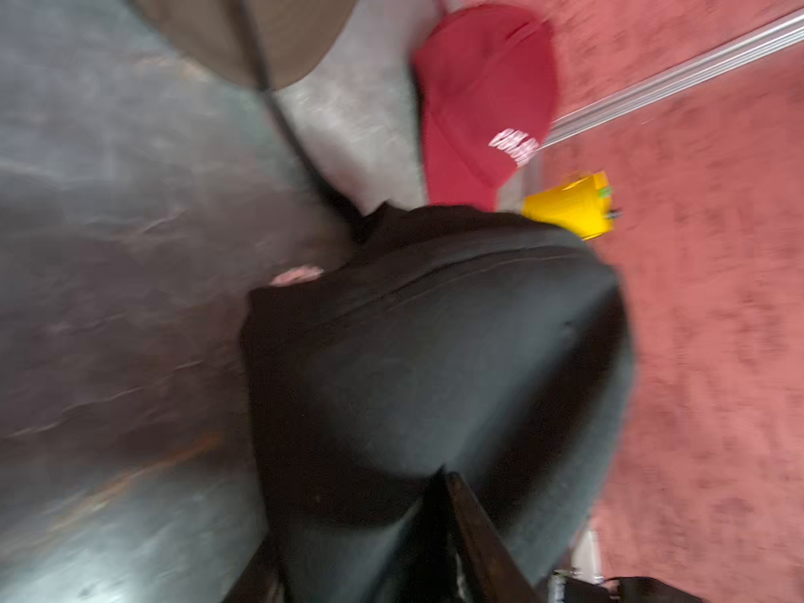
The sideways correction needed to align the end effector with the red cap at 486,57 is 9.4 cm right.
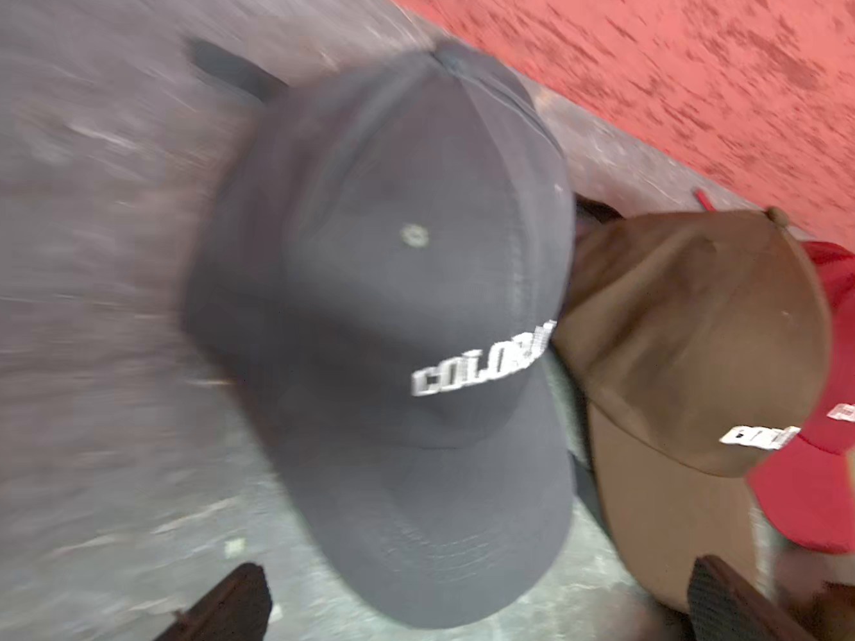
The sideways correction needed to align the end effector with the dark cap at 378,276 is 3.3 cm left.
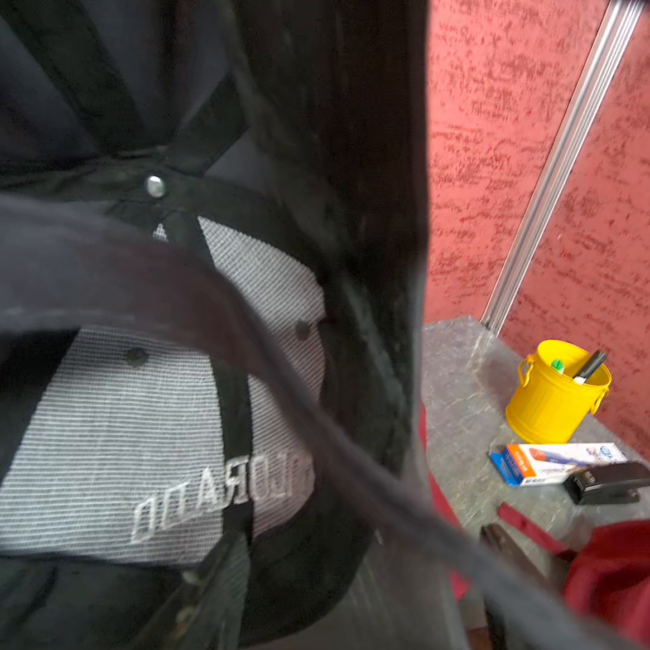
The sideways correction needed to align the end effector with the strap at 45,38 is 9.6 cm left.
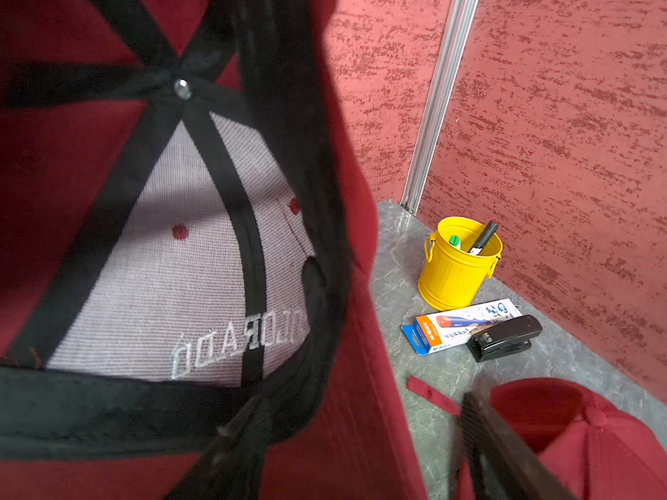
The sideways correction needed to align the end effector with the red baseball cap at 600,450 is 18.2 cm right.
